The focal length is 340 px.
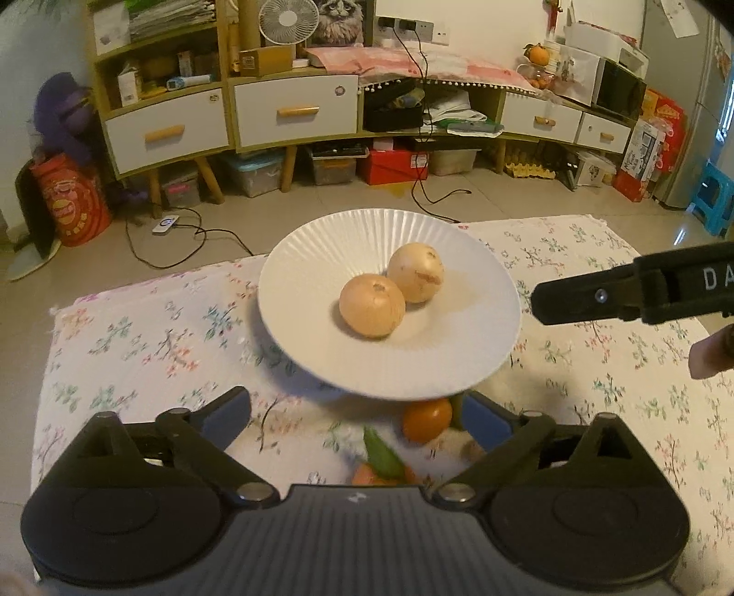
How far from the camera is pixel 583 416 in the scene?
0.222 metres

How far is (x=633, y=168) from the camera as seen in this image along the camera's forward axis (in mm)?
1243

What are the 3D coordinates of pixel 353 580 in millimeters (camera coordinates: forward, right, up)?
(36, 0, -37)

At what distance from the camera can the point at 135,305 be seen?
29.0cm

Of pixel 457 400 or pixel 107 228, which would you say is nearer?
pixel 457 400

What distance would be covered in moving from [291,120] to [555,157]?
1219 millimetres

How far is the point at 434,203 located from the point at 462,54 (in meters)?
0.728

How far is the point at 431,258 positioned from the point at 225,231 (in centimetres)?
80.8

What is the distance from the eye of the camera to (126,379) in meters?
0.232

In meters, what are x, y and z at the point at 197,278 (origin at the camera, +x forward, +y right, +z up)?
(0.299, -0.151, 0.033)

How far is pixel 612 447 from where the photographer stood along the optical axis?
68 mm

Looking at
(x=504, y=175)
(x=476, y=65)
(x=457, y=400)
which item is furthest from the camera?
(x=504, y=175)

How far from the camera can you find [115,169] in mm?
772

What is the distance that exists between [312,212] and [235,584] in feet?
3.382

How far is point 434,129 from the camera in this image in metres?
0.997

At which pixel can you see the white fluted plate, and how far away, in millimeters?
[321,256], 307 millimeters

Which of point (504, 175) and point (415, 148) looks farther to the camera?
point (504, 175)

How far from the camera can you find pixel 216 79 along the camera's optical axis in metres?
0.734
